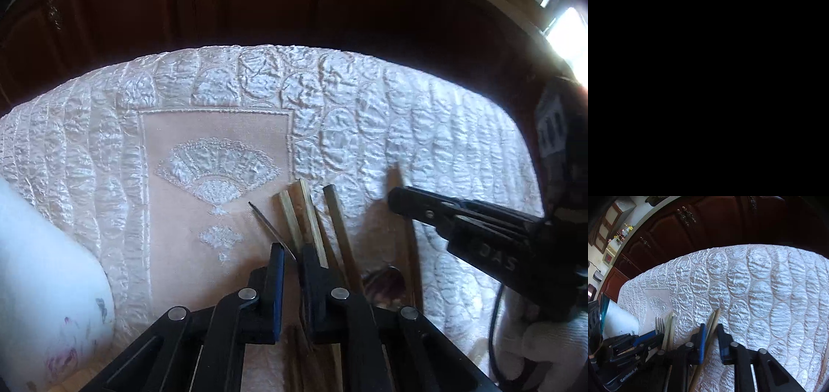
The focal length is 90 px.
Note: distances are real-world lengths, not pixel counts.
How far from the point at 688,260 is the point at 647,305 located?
0.519ft

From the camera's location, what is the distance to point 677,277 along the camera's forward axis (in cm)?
14.3

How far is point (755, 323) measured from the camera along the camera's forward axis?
0.105 metres

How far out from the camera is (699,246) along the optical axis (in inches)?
24.04

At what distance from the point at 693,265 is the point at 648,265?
964mm

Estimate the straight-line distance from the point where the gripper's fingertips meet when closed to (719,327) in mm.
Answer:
21

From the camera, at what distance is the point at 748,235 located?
1.524 feet

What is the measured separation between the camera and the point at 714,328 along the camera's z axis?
12.2 cm

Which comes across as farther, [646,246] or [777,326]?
[646,246]

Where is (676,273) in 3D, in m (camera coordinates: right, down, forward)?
(-0.056, -0.050, 0.144)

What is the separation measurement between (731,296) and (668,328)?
119 millimetres

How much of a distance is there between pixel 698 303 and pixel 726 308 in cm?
4.2

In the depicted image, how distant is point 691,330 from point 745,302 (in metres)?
0.087

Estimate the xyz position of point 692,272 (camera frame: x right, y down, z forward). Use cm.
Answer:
(-2.5, -4.6, 13.1)

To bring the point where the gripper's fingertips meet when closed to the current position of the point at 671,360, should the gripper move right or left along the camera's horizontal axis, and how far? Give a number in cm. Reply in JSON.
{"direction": "left", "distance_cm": 3.2}

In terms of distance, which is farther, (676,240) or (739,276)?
(676,240)

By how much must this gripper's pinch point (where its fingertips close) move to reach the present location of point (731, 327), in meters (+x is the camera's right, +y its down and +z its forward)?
(0.028, -0.005, -0.011)

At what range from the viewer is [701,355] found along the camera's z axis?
0.072m

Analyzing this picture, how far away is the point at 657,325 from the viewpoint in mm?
163

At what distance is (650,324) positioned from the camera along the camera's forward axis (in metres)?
0.177

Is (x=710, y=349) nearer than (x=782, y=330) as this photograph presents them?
No

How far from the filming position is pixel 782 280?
0.085 m

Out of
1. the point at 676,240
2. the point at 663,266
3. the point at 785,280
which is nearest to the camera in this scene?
the point at 785,280

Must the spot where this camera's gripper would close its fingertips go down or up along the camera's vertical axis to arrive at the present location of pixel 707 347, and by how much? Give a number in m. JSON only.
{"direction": "down", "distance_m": 0.024}

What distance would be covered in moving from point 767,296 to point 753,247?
0.067 m

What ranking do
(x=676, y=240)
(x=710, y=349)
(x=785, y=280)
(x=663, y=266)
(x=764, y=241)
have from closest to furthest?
(x=785, y=280) → (x=710, y=349) → (x=663, y=266) → (x=764, y=241) → (x=676, y=240)

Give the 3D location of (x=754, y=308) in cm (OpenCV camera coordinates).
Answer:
(5.6, 0.7, 10.6)
